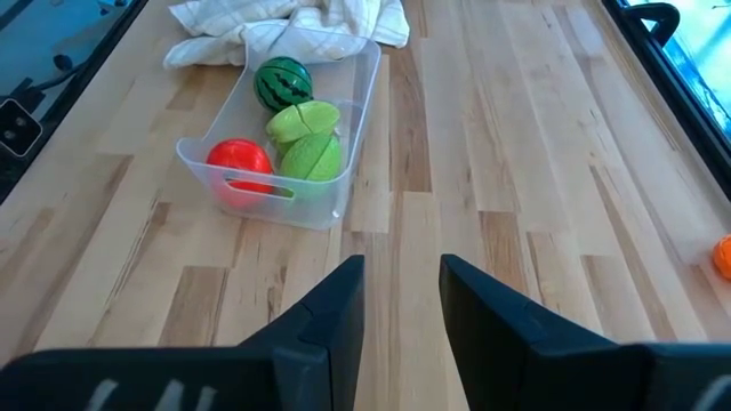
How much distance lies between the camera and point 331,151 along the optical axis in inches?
13.12

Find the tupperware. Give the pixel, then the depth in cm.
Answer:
[338,89], 45.4 cm

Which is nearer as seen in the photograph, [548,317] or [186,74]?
[548,317]

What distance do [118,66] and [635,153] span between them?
627mm

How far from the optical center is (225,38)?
0.41m

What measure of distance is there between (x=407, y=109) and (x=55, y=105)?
39.1 cm

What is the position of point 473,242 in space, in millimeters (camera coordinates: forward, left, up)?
(344, -94, -32)

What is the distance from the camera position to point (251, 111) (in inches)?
16.67

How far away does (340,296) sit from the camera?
7.7cm

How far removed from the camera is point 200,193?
35.6cm

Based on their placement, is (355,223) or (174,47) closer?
(355,223)

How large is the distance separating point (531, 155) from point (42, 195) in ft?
1.62

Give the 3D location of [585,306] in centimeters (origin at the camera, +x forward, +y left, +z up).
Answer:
(31.6, -18.3, -8.4)

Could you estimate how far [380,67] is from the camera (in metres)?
0.48

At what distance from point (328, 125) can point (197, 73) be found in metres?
0.22

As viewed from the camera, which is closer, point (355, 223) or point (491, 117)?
point (355, 223)

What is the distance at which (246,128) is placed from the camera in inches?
16.04

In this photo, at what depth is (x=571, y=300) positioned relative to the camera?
1.044 ft
